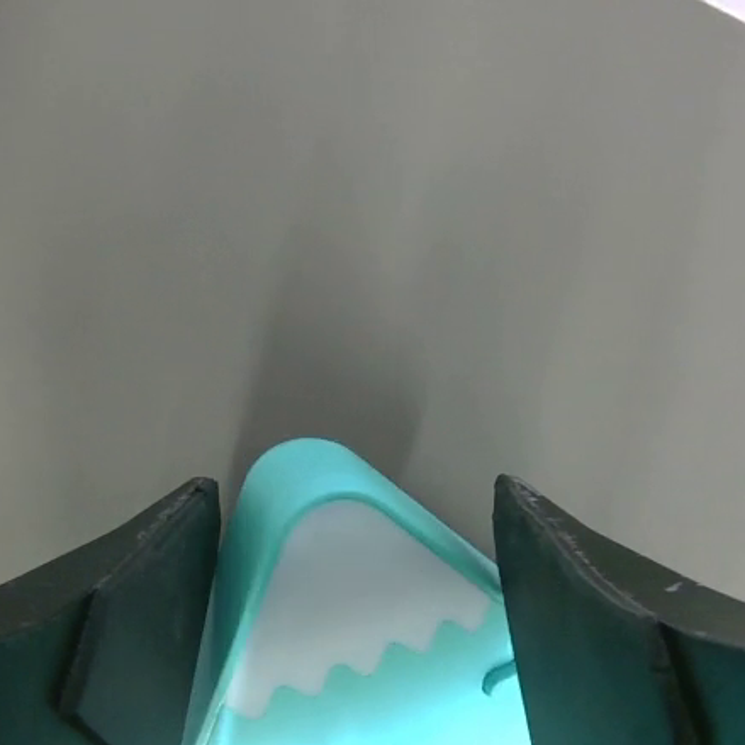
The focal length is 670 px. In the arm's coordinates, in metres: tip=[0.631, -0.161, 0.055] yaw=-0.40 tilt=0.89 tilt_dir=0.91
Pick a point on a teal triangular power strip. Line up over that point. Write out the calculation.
Teal triangular power strip: at (358, 688)
Where the gripper would land: (354, 493)
Gap right in the picture: about -0.004 m
Gap up in the picture: about -0.036 m
Picture right, in the arm's axes = (cos(yaw), sin(yaw)) = (cos(-0.40), sin(-0.40)) = (0.921, -0.389)
Picture up, in the arm's axes = (-sin(yaw), cos(yaw)) = (0.389, 0.921)
Move = gap right * picture right + gap up * picture up = -0.004 * (0.921, -0.389) + (-0.036) * (0.389, 0.921) = (-0.018, -0.032) m
New position = tip + move = (0.631, -0.161) + (-0.018, -0.032) = (0.613, -0.193) m
Distance to move = sqrt((-0.018)^2 + (-0.032)^2) = 0.037 m
Lined up before the move (within 0.02 m)? 0.037 >= 0.02, so no
